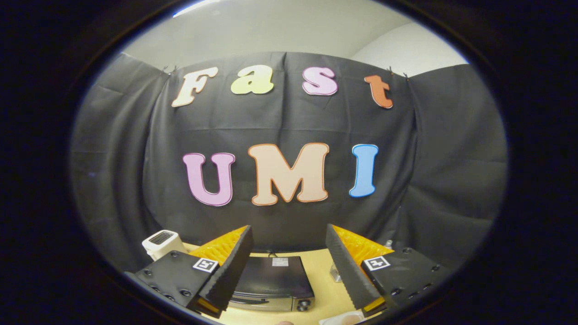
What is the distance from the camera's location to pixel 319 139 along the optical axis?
2.280 ft

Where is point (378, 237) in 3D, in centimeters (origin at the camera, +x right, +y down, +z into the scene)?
(58.2, 55.9, 72.9)

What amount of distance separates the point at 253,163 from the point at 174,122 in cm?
57.6

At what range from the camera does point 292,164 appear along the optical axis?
0.686 meters

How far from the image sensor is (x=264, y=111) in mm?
685

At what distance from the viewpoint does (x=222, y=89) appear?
676 millimetres

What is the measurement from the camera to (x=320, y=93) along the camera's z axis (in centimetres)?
70.5

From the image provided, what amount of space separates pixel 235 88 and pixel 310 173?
65.2cm

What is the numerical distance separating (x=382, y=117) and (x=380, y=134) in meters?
0.124

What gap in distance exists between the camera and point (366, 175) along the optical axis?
71.0cm

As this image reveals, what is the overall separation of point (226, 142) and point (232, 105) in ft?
0.736

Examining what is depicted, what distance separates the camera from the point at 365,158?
709mm

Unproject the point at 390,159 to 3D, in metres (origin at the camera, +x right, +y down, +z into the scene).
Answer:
(0.587, -0.025, 0.725)

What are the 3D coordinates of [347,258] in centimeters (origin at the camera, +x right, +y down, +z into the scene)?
(3.8, 7.1, 7.3)

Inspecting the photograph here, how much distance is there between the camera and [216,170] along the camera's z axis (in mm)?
672

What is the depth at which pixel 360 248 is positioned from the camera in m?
0.084

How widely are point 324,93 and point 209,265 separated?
84.5cm

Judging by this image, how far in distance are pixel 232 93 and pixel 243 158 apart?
406mm
